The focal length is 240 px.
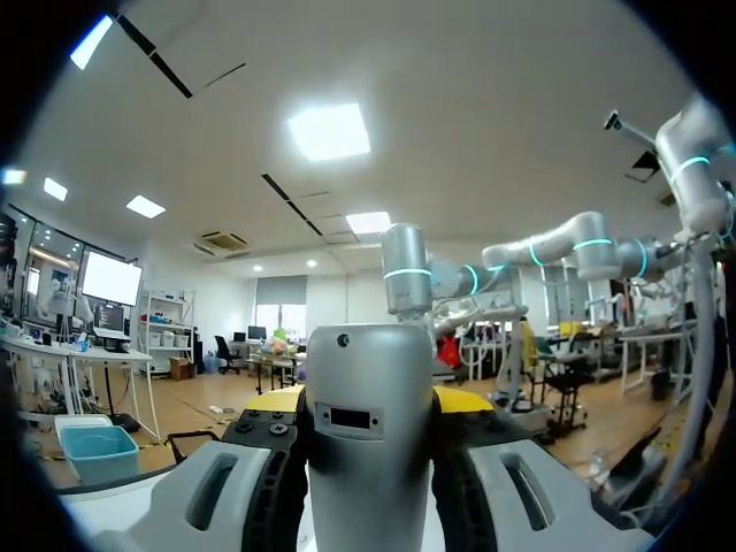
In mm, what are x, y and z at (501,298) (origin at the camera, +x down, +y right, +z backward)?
(135, 1264, -2168)

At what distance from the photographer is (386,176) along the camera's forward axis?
8.059 feet

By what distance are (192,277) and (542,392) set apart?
6.269 m

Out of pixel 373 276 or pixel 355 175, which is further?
pixel 373 276

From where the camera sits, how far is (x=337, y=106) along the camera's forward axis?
1.491m

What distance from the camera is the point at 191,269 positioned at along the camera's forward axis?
414.5cm

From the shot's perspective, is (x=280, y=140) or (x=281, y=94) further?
(x=280, y=140)

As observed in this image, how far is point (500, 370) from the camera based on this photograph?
6.138 feet

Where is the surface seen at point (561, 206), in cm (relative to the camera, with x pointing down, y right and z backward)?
(-115.2, 275.8, -264.9)

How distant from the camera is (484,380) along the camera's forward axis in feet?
13.288

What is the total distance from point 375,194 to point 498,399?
2.681m

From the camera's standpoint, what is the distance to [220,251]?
4214 millimetres

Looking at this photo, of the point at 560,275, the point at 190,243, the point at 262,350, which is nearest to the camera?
the point at 262,350

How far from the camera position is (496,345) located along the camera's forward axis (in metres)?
4.280

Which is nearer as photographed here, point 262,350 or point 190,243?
point 262,350

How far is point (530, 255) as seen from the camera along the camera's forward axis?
2.146 feet

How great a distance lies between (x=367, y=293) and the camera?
5.389 m

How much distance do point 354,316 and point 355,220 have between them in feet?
8.186

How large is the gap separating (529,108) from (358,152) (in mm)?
1611

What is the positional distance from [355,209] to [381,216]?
1.273 ft

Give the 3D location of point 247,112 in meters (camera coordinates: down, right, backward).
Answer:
(-1.388, -1.011, -1.391)

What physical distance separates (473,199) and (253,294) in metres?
5.556

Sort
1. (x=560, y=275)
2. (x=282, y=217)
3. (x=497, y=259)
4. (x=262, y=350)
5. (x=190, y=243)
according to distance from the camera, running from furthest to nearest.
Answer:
1. (x=560, y=275)
2. (x=190, y=243)
3. (x=282, y=217)
4. (x=262, y=350)
5. (x=497, y=259)
